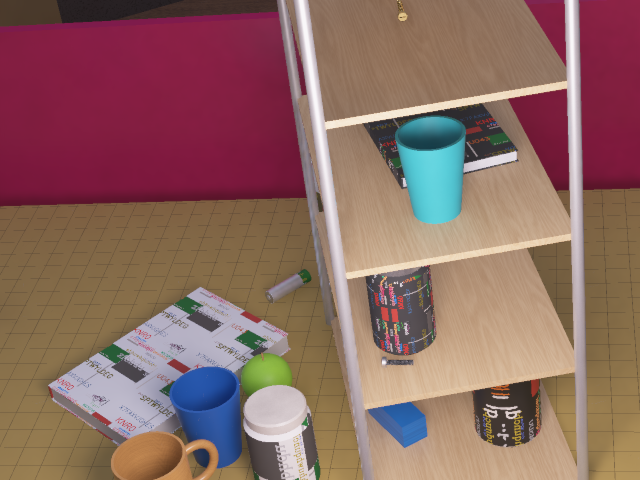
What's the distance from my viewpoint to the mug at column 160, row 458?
1.50 metres
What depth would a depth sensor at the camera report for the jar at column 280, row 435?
1.44 metres
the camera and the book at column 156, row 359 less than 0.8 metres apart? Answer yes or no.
no
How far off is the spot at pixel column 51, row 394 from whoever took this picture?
1.68 metres
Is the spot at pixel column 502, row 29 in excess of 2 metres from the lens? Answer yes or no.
no
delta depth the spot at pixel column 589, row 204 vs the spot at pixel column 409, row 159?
0.62 metres
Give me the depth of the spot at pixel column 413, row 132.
1.31 metres
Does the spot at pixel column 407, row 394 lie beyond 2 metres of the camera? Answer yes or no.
no
